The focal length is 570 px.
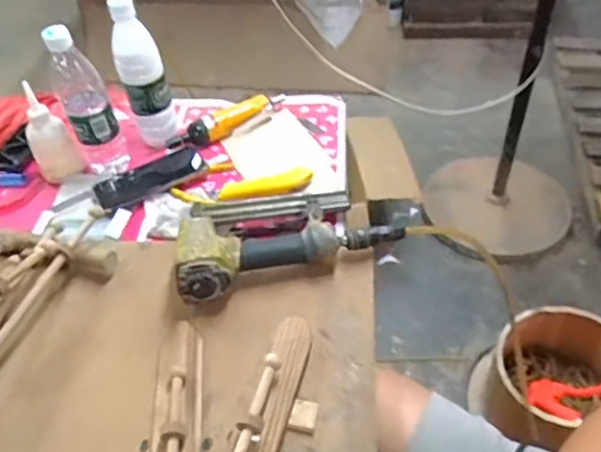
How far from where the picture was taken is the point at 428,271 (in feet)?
4.707

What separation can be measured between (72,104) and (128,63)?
0.095 meters

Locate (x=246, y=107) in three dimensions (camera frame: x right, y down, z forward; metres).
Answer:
(-0.085, -0.186, 0.894)

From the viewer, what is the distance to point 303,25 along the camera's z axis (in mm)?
1827

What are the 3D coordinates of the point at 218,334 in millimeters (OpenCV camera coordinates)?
(-92, 121, 637)

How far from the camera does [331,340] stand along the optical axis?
0.628 metres

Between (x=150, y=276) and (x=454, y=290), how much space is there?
0.911 metres

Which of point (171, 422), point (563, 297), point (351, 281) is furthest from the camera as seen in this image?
point (563, 297)

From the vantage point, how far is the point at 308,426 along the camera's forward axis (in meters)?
0.562

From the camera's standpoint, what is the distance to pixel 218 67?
2.024 meters

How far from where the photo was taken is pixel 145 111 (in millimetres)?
831

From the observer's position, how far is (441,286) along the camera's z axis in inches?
55.48

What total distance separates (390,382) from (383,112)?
1.314 m

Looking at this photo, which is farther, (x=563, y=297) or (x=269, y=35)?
(x=269, y=35)

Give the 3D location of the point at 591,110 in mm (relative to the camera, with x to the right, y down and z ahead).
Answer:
(832, -330, 1626)

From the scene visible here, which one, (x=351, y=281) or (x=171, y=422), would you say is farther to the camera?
(x=351, y=281)

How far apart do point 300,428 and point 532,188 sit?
1.128 meters

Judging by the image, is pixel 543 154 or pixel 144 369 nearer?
pixel 144 369

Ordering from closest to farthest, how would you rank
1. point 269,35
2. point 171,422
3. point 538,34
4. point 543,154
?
point 171,422 < point 538,34 < point 543,154 < point 269,35

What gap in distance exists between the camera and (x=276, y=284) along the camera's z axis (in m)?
0.690

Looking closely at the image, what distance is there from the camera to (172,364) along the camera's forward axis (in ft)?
1.948

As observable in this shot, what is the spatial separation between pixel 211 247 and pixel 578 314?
0.612 metres

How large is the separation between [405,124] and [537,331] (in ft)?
2.939
